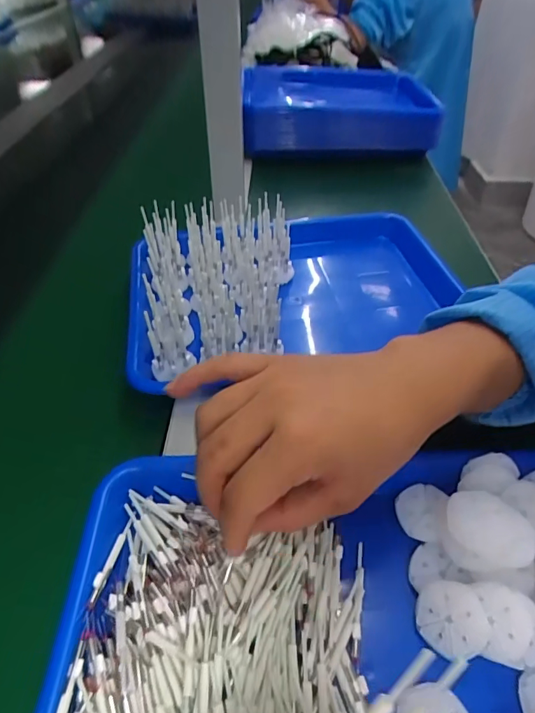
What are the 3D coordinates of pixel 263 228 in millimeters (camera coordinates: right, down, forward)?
(-4, -137, 487)

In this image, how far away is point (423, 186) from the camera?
833 mm

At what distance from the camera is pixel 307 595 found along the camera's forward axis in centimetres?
26.6

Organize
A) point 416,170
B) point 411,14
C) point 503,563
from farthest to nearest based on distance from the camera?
point 411,14, point 416,170, point 503,563

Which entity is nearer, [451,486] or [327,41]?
[451,486]

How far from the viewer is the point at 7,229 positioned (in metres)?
1.261

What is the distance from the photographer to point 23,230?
4.218 ft

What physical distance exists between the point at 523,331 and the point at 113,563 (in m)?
0.291

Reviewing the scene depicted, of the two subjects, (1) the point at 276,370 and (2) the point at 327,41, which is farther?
(2) the point at 327,41

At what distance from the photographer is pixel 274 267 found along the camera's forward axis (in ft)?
1.606

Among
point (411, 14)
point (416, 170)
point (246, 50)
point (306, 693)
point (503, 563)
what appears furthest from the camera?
point (411, 14)

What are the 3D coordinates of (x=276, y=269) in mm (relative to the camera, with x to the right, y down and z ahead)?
(10, -94, 491)

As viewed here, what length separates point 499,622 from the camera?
0.246 m

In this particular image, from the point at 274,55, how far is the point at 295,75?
480 mm

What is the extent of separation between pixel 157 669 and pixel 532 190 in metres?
2.466

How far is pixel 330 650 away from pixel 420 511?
3.94 inches

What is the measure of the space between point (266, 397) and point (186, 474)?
109 millimetres

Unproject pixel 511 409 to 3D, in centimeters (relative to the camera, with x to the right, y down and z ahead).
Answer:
(17.0, 3.7, 31.6)

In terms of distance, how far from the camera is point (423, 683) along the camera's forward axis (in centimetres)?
24.3

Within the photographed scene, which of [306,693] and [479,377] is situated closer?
[306,693]

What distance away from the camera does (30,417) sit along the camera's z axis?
65.9cm

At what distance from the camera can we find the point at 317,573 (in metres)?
0.272

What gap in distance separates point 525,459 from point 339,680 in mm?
190
